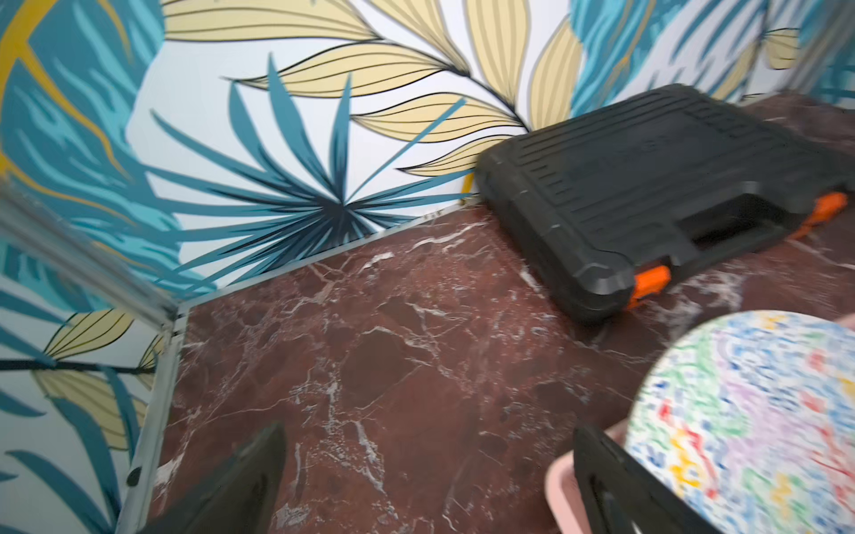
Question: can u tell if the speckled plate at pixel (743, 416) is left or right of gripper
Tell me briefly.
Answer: From what I can see, right.

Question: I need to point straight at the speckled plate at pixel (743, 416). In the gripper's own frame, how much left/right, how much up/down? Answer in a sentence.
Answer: The gripper should go 21.9 cm to the right and 9.1 cm down.

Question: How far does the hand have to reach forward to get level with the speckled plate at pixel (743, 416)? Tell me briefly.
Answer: Around 7.7 cm to go.

